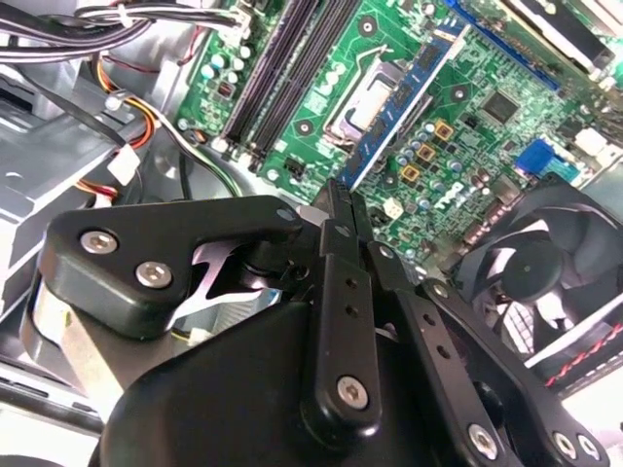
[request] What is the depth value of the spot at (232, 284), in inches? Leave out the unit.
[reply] 4.4
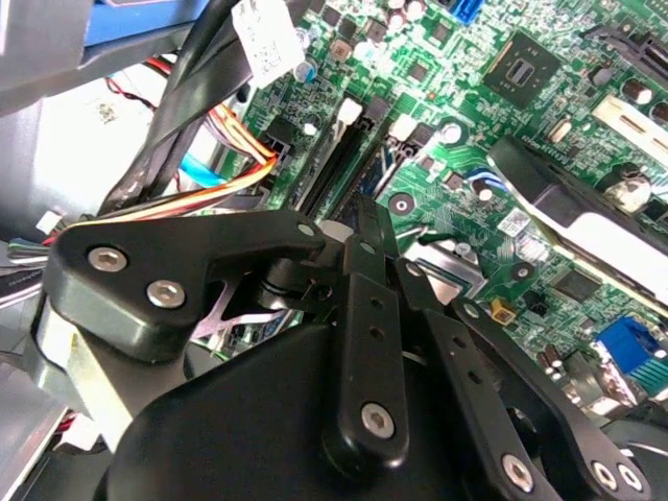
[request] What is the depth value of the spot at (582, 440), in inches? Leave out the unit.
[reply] 3.5
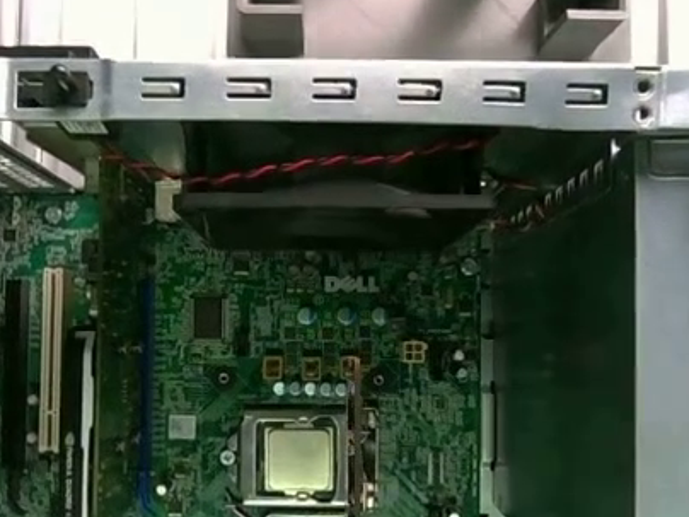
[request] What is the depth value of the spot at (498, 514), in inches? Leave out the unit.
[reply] 13.0
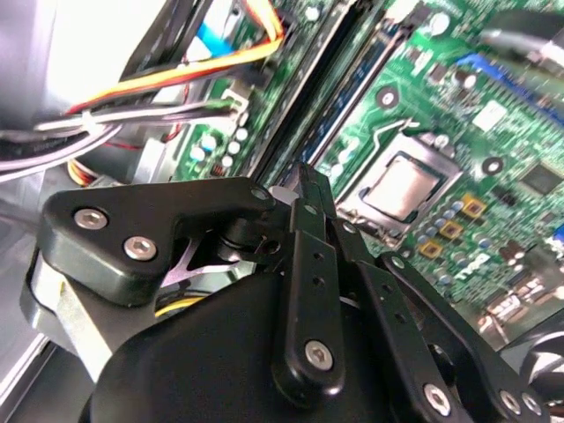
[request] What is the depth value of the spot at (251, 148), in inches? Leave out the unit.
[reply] 7.3
